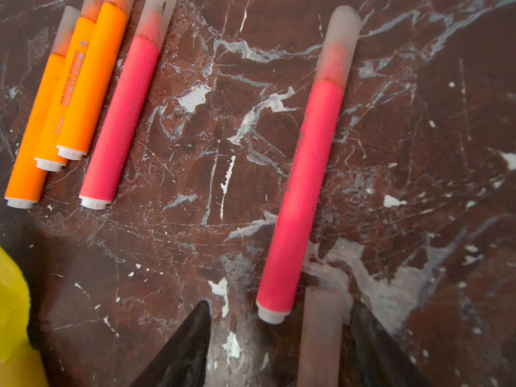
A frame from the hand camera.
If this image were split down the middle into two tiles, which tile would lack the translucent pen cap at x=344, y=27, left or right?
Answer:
left
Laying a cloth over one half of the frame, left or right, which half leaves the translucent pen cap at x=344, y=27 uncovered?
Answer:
left
